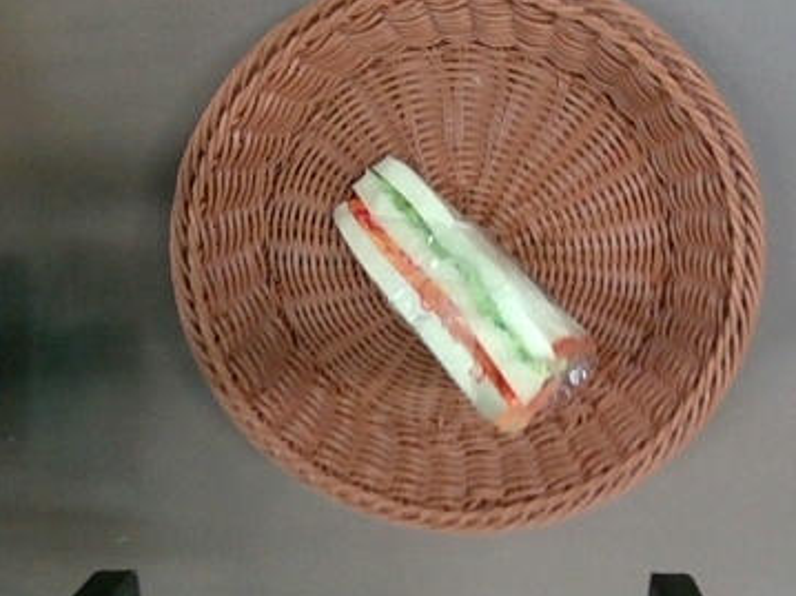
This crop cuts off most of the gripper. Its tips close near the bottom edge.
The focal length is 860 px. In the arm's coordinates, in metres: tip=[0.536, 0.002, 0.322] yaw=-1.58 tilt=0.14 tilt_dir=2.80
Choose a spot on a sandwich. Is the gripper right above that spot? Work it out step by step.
Sandwich: pixel (464, 295)
Spot straight below the gripper: (459, 269)
Error right in the picture ≈ 0.003 m
Error up in the picture ≈ -0.011 m
Picture right, in the arm's axes = (cos(yaw), sin(yaw)) = (cos(-1.58), sin(-1.58)) = (-0.009, -1.000)
Picture up, in the arm's axes = (-sin(yaw), cos(yaw)) = (1.000, -0.009)
Move = error right · picture right + error up · picture up = 0.003 · (-0.009, -1.000) + (-0.011) · (1.000, -0.009) = (-0.011, -0.003) m
New position = tip + move = (0.536, 0.002) + (-0.011, -0.003) = (0.525, -0.001) m
Length of the move = √((-0.011)² + (-0.003)²) = 0.011 m
Lined up (within 0.02 m)? 0.011 < 0.02, so yes
